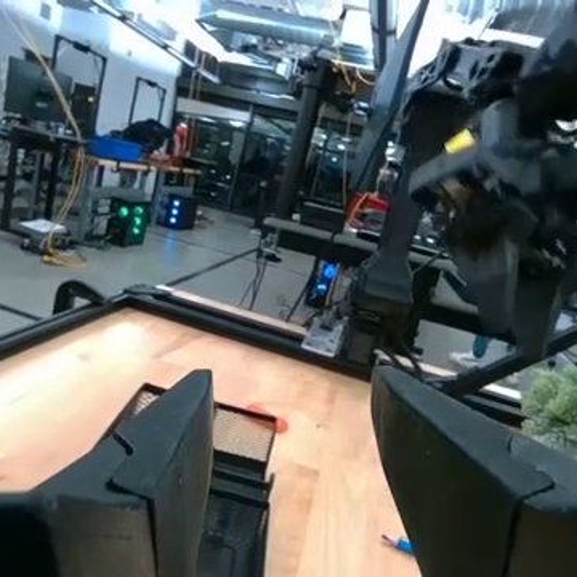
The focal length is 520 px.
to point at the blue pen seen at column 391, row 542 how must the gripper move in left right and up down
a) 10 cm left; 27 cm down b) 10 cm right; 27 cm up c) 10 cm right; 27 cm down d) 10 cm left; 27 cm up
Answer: c
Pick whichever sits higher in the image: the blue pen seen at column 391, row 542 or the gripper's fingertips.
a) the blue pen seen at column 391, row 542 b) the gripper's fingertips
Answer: b
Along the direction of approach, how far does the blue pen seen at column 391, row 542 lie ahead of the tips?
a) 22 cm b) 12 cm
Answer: a
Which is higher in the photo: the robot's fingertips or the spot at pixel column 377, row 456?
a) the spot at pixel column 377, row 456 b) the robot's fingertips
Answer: b
